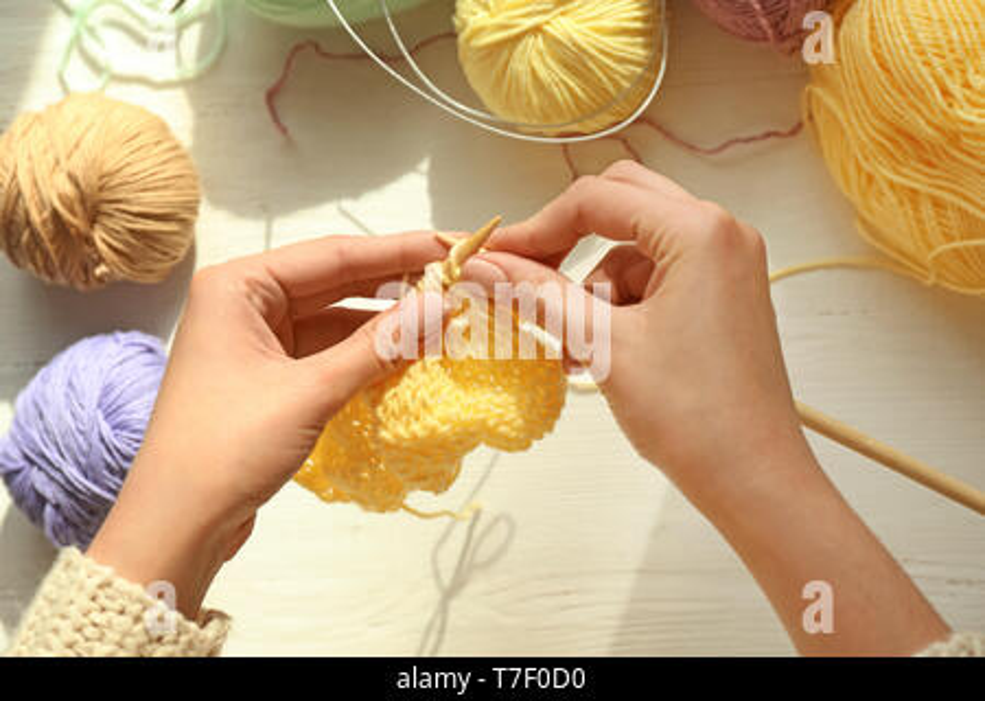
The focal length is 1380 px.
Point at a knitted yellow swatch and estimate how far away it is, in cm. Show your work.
Pixel: (434, 417)
Endpoints: (314, 491), (546, 349)
Span in the image = √((546 - 314)² + (491 - 349)²) = 272 px
Physical span ≈ 10.5 cm
Depth = focal length × physical span / span in the image = 1380 × 10.5 / 272 = 53.3 cm
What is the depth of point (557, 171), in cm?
66.7
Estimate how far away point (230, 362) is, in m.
0.51
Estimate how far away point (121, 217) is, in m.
0.63
